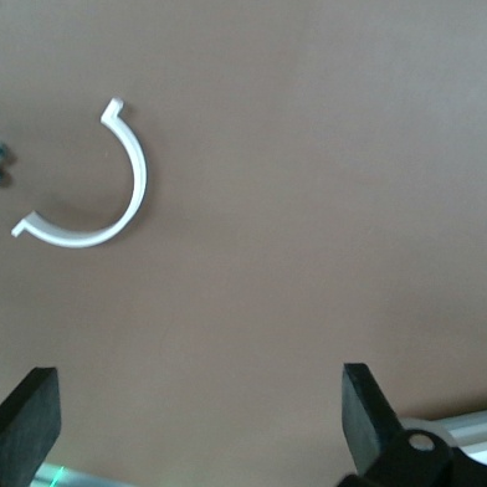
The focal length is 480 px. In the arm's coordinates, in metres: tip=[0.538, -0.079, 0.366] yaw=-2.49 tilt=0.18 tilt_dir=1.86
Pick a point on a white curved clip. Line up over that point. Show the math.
White curved clip: pixel (138, 175)
Going straight down, the gripper lands at: (245, 164)
Offset right in the picture ≈ -0.117 m
Offset up in the picture ≈ -0.009 m
Picture right, in the arm's axes = (cos(yaw), sin(yaw)) = (cos(-2.49), sin(-2.49)) = (-0.795, -0.606)
Picture up, in the arm's axes = (-sin(yaw), cos(yaw)) = (0.606, -0.795)
Move = offset right × picture right + offset up × picture up = -0.117 × (-0.795, -0.606) + (-0.009) × (0.606, -0.795) = (0.088, 0.078) m
Goal = tip + move = (0.538, -0.079) + (0.088, 0.078) = (0.626, -0.001) m
Distance to move = √(0.088² + 0.078²) = 0.118 m
Lined up before the move (within 0.02 m)? 0.118 ≥ 0.02, so no
